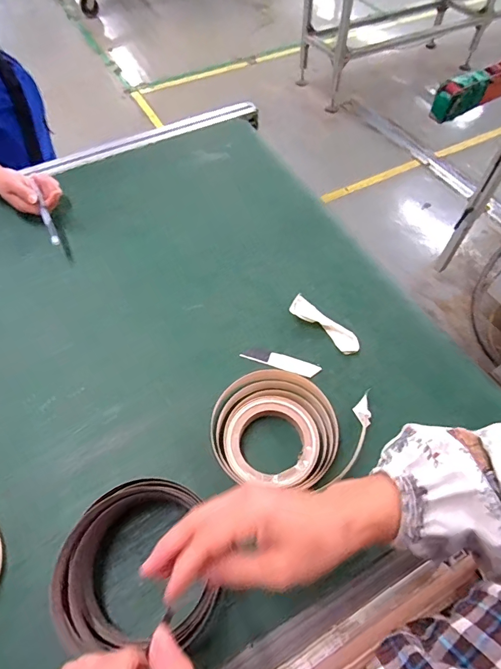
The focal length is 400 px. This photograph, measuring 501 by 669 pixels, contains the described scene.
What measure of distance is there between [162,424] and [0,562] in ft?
0.701

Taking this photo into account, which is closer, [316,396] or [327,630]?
[327,630]

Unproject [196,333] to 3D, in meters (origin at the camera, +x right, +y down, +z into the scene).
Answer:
(-0.076, -0.002, 0.567)

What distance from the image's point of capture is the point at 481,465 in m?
0.312

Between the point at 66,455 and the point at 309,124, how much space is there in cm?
248.4

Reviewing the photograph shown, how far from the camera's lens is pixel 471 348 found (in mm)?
1686

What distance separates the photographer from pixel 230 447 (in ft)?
1.516

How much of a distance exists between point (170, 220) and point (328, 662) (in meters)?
0.623

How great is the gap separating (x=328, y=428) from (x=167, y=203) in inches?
18.65

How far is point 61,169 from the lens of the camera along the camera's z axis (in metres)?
0.750

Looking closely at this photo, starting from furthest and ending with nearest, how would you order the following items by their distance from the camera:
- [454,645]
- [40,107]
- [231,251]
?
[40,107] > [231,251] > [454,645]

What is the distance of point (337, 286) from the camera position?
59.1 centimetres

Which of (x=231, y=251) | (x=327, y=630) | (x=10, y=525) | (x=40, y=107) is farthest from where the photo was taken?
(x=40, y=107)

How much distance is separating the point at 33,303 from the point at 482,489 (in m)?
0.587

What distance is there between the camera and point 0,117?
868 millimetres

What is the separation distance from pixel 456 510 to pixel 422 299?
168.0 cm

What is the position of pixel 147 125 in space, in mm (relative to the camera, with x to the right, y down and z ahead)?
(-630, -1274, 2448)

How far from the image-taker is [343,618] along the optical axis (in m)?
0.393

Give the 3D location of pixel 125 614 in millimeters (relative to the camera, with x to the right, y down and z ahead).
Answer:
(-125, 280, 400)

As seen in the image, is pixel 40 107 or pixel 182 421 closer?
pixel 182 421

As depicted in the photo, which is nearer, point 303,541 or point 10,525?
point 303,541

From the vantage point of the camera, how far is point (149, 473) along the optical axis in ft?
1.553

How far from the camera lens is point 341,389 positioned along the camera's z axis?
0.517m
